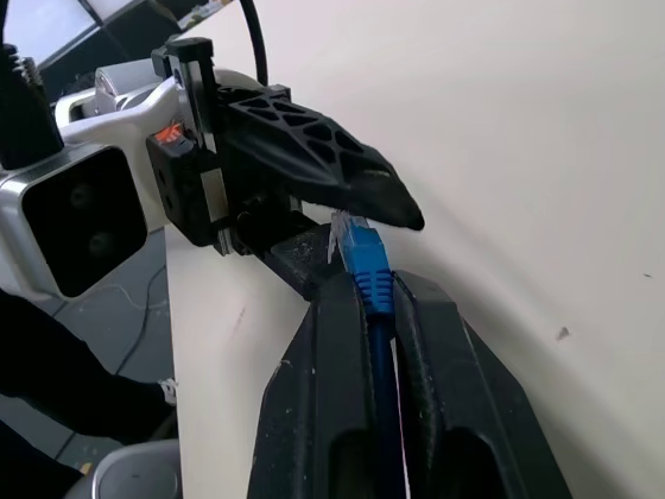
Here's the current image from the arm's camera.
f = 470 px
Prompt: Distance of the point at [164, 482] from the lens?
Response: 35 cm.

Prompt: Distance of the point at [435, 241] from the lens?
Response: 22 cm.

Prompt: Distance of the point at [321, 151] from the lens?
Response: 13 cm.

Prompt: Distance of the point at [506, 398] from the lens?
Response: 6 cm.

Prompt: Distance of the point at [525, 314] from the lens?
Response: 18 cm.

